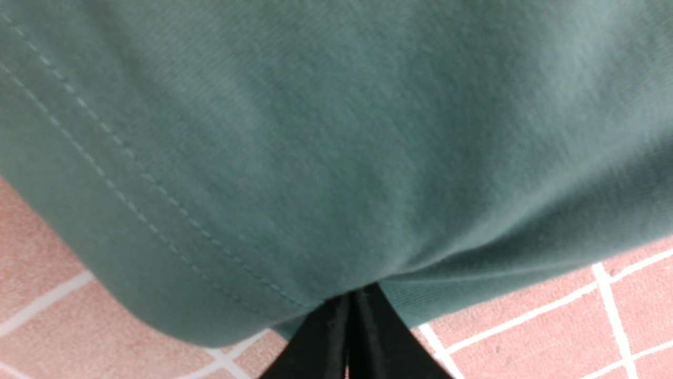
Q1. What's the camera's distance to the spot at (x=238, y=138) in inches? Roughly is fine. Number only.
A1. 4

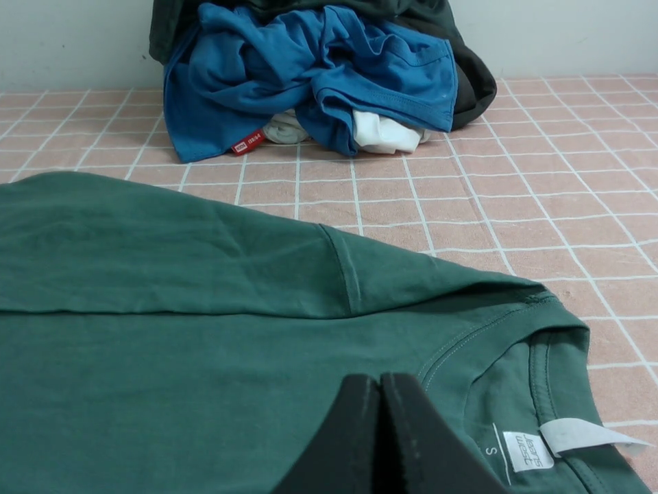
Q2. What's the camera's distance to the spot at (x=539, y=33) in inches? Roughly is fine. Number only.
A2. 28

